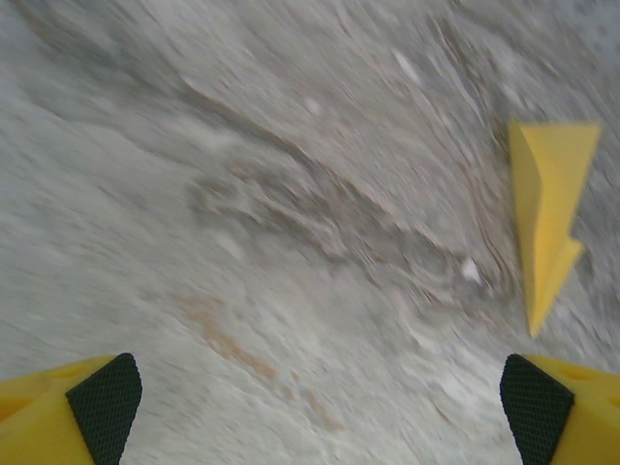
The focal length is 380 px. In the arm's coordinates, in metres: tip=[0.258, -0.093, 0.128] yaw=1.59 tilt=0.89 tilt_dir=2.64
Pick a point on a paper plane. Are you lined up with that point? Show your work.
Paper plane: at (544, 213)
Going straight down, the gripper lands at: (199, 361)
Offset right in the image: about 0.274 m
Offset up in the image: about 0.116 m
Image right, in the arm's axes = (cos(yaw), sin(yaw)) = (cos(1.59), sin(1.59)) = (-0.019, 1.000)
Image up, in the arm's axes = (-sin(yaw), cos(yaw)) = (-1.000, -0.019)
Move = offset right * image right + offset up * image up = 0.274 * (-0.019, 1.000) + 0.116 * (-1.000, -0.019) = (-0.121, 0.272) m
Goal = tip + move = (0.258, -0.093) + (-0.121, 0.272) = (0.137, 0.179) m
Length of the move = sqrt((-0.121)^2 + 0.272^2) = 0.298 m
Lined up (within 0.02 m)? 0.298 >= 0.02, so no
